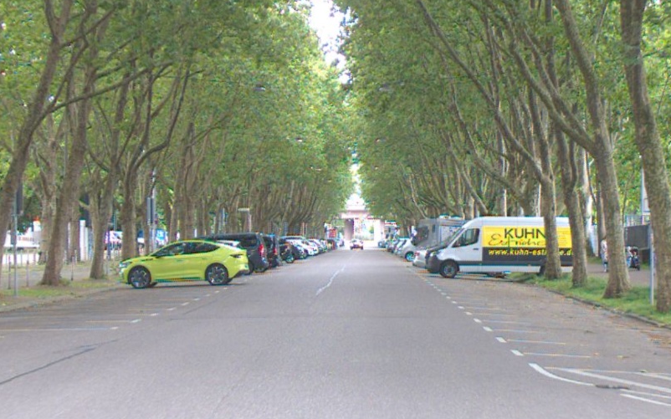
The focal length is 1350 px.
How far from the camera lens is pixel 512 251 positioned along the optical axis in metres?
58.0

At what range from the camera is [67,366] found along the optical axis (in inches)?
697

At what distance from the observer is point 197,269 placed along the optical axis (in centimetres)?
4850

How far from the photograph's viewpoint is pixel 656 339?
24883 millimetres

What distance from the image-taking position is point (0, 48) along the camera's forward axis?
5937 centimetres

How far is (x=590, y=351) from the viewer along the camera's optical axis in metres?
21.1

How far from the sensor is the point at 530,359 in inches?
749

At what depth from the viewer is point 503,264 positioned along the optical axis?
58.0 m

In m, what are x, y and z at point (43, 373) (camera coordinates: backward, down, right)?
(-16.63, 1.91, -3.55)

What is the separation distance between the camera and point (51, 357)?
19.1 metres
